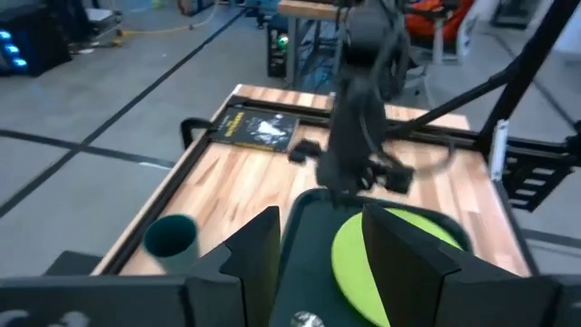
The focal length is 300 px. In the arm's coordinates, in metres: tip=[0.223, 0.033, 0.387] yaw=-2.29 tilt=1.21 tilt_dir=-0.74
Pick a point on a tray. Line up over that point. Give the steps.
Tray: at (310, 293)
Spot straight below the gripper: below the image
Gap right in the image ≈ 0.036 m
Gap up in the image ≈ 0.165 m
Image right, in the arm's axes = (cos(yaw), sin(yaw)) = (cos(-2.29), sin(-2.29)) = (-0.659, -0.752)
Image up, in the arm's axes = (-sin(yaw), cos(yaw)) = (0.752, -0.659)
Move = gap right × image right + gap up × image up = 0.036 × (-0.659, -0.752) + 0.165 × (0.752, -0.659) = (0.100, -0.136) m
Target = tip + move = (0.223, 0.033) + (0.100, -0.136) = (0.323, -0.103) m
Distance to move = √(0.100² + (-0.136)²) = 0.169 m
Lined up to begin with (within 0.02 m)? 0.169 ≥ 0.02, so no
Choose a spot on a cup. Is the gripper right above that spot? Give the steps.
Cup: at (170, 237)
Spot straight below the gripper: below the image
Gap right in the image ≈ -0.199 m
Gap up in the image ≈ 0.221 m
Image right, in the arm's axes = (cos(yaw), sin(yaw)) = (cos(-2.29), sin(-2.29)) = (-0.659, -0.752)
Image up, in the arm's axes = (-sin(yaw), cos(yaw)) = (0.752, -0.659)
Move = gap right × image right + gap up × image up = -0.199 × (-0.659, -0.752) + 0.221 × (0.752, -0.659) = (0.297, 0.004) m
Target = tip + move = (0.223, 0.033) + (0.297, 0.004) = (0.520, 0.037) m
Distance to move = √(0.297² + 0.004²) = 0.297 m
Lined up (within 0.02 m)? 0.297 ≥ 0.02, so no
